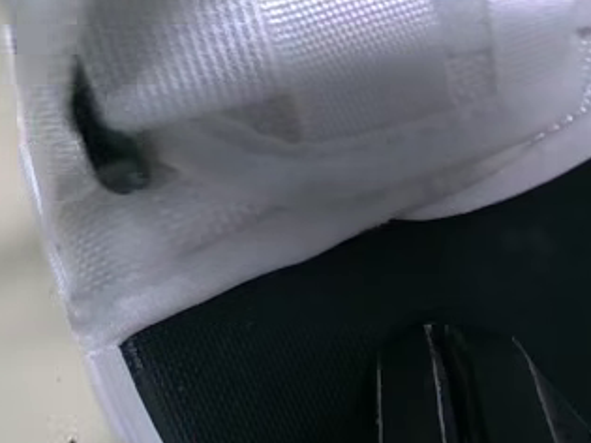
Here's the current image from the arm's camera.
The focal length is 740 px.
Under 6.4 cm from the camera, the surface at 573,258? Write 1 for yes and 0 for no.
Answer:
0
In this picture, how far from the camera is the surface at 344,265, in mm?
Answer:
About 100 mm.
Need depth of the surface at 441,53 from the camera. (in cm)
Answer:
About 8.7 cm.
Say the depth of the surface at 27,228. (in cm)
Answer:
About 11.0 cm.
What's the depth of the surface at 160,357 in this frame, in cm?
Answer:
About 9.5 cm.
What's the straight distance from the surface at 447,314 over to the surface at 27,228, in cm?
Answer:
About 6.1 cm.
